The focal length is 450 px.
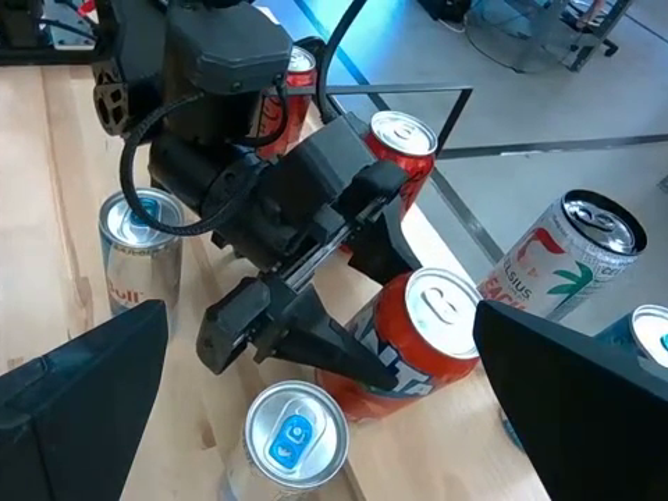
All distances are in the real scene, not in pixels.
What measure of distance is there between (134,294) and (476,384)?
272mm

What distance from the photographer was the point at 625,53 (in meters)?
3.890

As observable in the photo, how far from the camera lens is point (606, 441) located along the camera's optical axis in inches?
2.91

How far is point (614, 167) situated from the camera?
258.7cm

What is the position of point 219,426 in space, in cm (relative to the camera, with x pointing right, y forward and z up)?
(-8.8, 33.6, -13.4)

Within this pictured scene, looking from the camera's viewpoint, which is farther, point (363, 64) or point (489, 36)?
point (489, 36)

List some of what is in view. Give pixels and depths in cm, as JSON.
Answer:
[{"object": "silver can", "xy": [295, 434], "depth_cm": 21.9}]

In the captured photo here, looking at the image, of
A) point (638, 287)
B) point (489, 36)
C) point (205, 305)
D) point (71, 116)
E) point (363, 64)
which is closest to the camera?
point (205, 305)

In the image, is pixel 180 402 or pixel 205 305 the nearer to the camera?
pixel 180 402

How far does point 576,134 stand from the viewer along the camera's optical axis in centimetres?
273.0

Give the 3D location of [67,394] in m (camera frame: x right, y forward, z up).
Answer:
(-0.039, 0.062, -0.021)

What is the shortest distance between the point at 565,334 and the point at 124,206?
26.0cm

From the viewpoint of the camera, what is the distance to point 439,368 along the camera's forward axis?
0.777ft

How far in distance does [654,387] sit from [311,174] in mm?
178

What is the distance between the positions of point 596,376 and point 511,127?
2.756 metres

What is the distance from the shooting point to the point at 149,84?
26.7 cm

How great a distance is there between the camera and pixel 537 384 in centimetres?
8.9

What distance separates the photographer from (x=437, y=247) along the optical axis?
1.529ft
